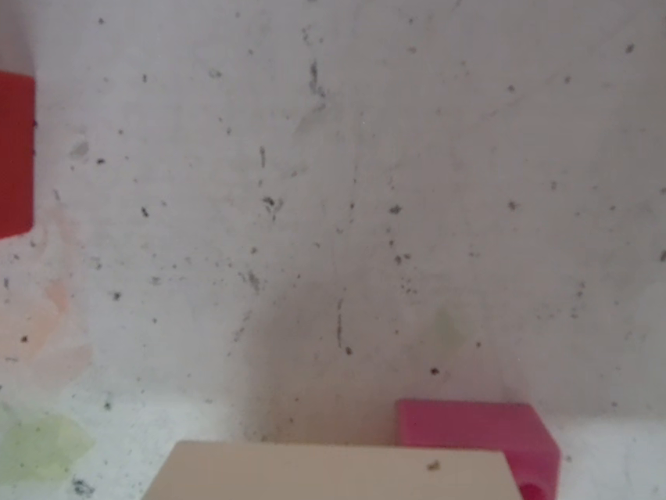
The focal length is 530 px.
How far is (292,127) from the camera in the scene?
11.3 centimetres

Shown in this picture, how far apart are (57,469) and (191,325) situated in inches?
2.05

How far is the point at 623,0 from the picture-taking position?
10.5cm

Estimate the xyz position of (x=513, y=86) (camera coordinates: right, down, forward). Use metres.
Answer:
(0.037, -0.031, 0.109)

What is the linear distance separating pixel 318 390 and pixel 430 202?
0.048m

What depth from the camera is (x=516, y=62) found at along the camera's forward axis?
0.108 meters

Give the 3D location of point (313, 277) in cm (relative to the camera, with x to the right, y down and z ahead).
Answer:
(-0.4, 0.6, 11.9)

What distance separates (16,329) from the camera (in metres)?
0.126

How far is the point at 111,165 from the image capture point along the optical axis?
0.384 ft

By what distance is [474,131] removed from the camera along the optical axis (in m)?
0.111

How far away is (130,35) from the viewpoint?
0.112 m

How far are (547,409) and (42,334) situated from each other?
121 mm

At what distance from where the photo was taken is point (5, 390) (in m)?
0.129

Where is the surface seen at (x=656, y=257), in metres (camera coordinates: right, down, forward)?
(0.070, 0.002, 0.113)

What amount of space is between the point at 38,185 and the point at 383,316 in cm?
8.3

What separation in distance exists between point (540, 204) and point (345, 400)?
0.060 metres

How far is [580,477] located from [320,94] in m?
0.103

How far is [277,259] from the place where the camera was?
0.119 metres
